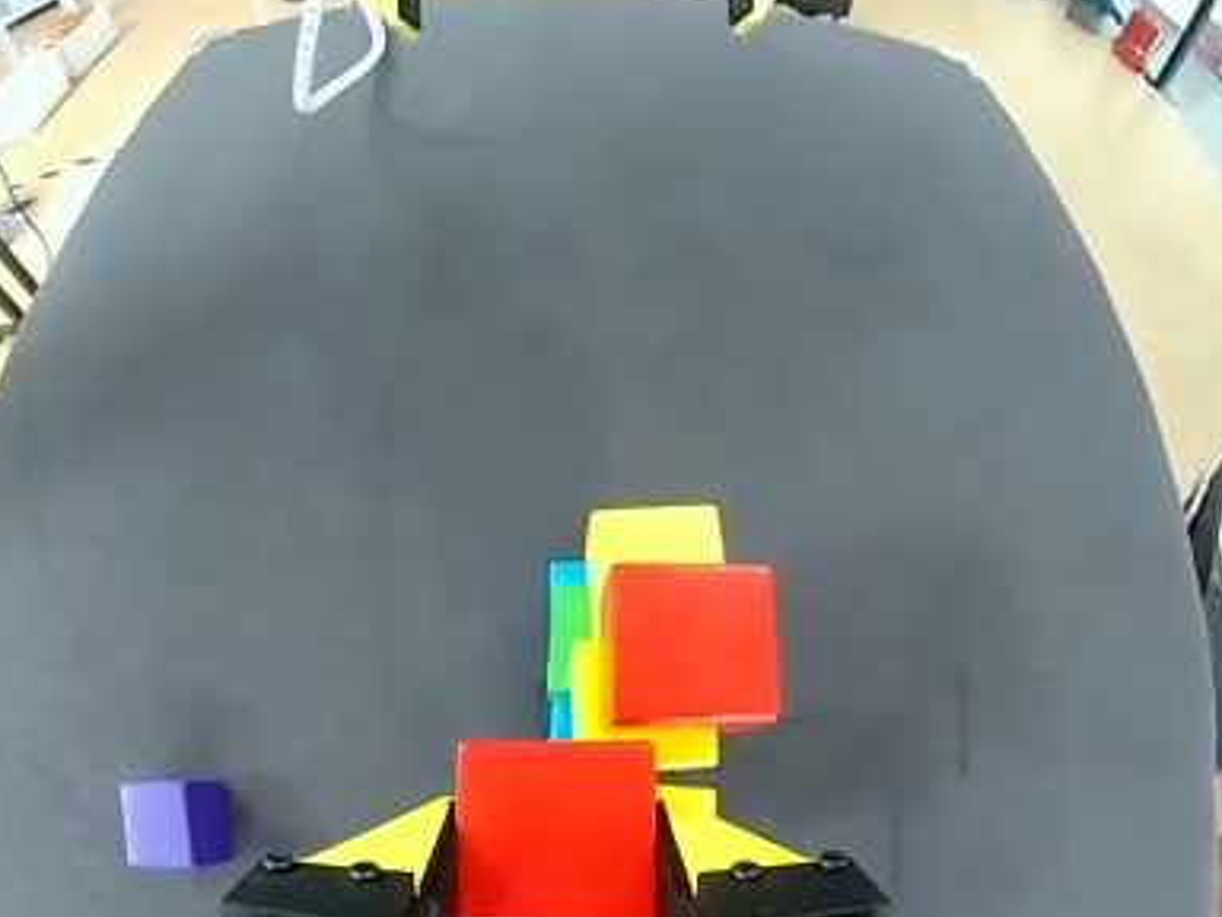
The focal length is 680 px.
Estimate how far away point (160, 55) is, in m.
1.65
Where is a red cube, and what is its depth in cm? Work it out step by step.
Position in the image: (692, 632)
Opposite edges: (609, 646), (774, 646)
Apparent size = 774 - 609 = 165 px
Real size ≈ 3.0 cm
Distance from the camera = focal length * real size / apparent size = 680 * 3.0 / 165 = 12.4 cm
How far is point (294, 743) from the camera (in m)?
0.22
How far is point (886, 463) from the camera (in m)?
0.26
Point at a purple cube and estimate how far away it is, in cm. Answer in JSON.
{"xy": [173, 823], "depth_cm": 18.1}
